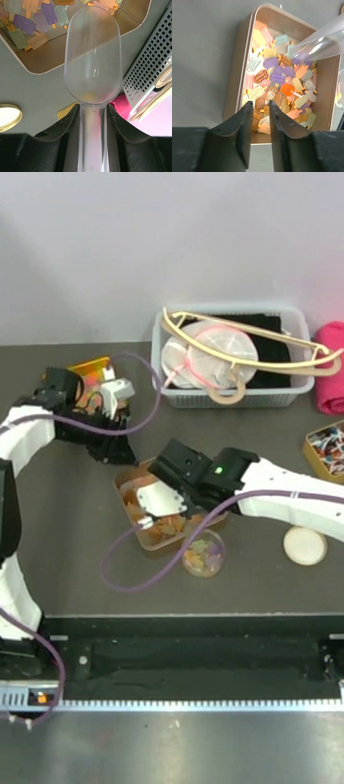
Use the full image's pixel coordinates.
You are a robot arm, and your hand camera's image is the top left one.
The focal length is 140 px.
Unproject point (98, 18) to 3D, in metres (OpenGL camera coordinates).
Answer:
(0.014, 0.070, -0.146)

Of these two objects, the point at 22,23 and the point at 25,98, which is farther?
the point at 25,98

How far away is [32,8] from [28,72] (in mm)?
107

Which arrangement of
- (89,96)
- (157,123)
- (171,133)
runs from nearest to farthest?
1. (89,96)
2. (171,133)
3. (157,123)

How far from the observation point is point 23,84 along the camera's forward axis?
0.259 metres

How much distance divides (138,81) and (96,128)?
29.1 centimetres

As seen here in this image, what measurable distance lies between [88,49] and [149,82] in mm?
255

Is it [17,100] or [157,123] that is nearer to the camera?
[17,100]

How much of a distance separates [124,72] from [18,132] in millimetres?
337

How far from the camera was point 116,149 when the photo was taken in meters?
0.069

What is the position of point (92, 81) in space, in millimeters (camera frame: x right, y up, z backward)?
(7, 5, -141)

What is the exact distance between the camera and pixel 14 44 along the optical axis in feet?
0.645

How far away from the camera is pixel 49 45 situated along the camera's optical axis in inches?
8.36

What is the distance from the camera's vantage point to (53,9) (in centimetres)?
18.6

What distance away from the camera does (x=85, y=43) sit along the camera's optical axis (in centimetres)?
14.7

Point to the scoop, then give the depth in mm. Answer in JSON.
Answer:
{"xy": [92, 57], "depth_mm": 145}

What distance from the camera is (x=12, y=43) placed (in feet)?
0.638

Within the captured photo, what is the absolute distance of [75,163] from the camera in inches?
3.97
